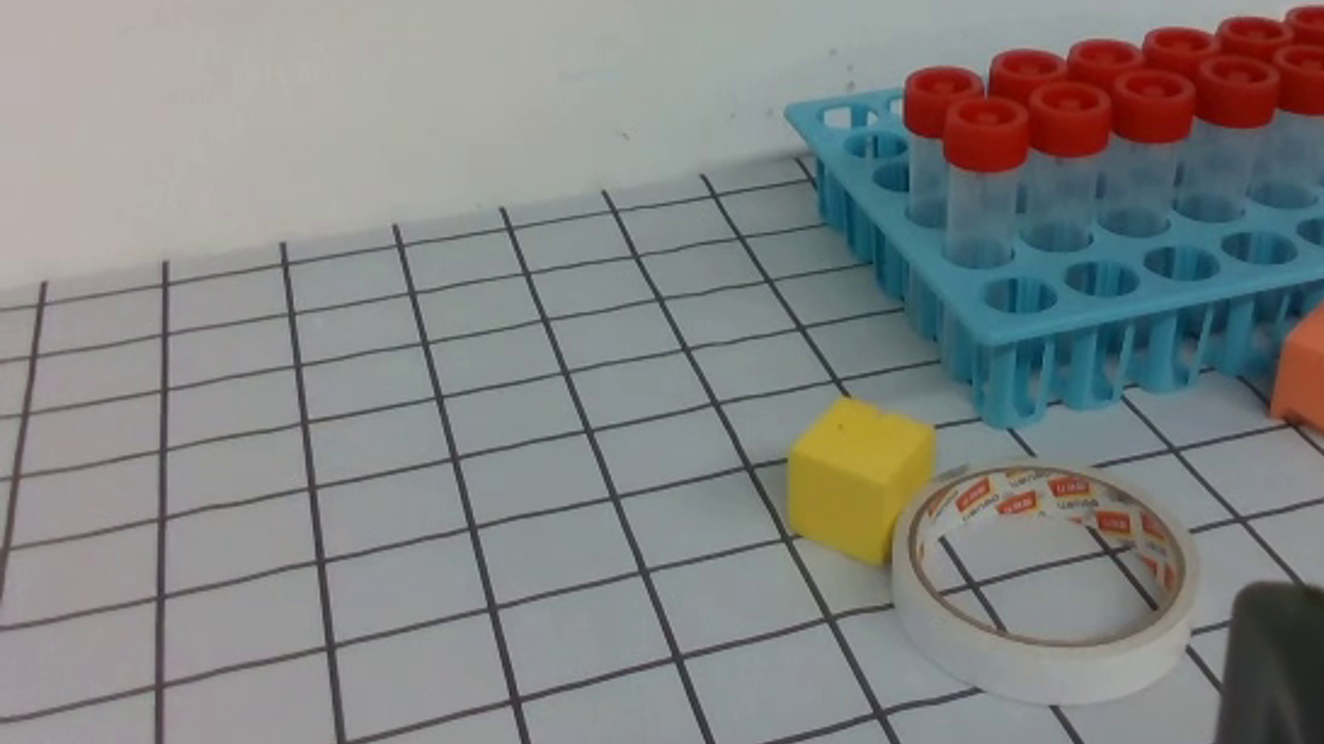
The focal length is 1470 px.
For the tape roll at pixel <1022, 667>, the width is 88 millimeters.
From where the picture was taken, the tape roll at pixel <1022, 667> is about 419 millimeters away.
